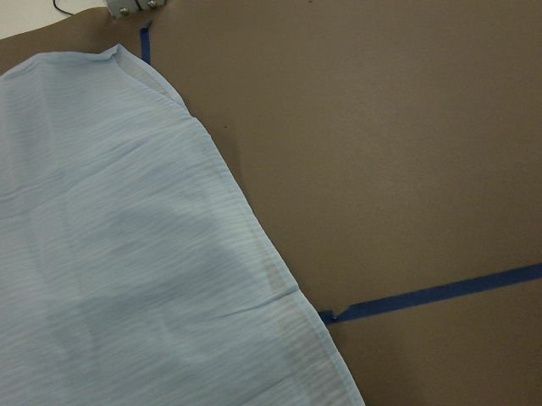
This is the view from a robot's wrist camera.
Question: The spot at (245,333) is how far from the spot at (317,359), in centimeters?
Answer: 5.3 centimeters

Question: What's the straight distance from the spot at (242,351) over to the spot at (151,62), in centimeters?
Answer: 31.3 centimeters

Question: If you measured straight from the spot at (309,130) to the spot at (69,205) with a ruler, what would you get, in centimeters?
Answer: 22.7 centimeters

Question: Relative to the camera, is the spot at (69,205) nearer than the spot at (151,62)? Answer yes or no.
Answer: Yes

